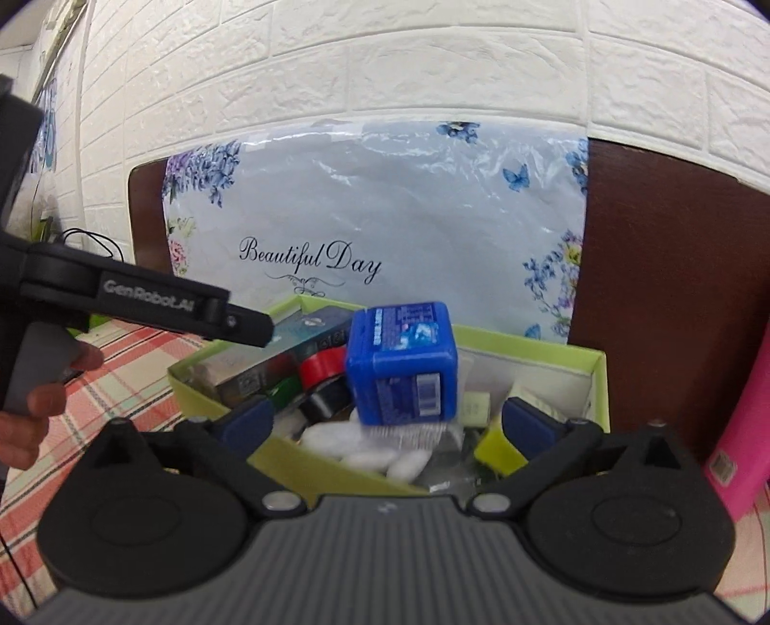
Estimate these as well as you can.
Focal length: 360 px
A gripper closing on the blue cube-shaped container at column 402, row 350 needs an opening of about 6 cm.
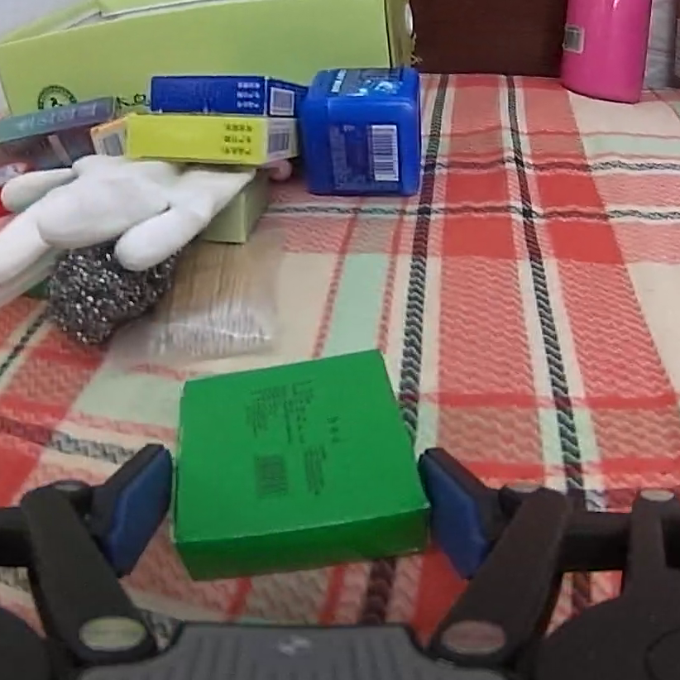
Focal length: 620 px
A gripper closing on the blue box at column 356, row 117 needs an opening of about 6 cm.
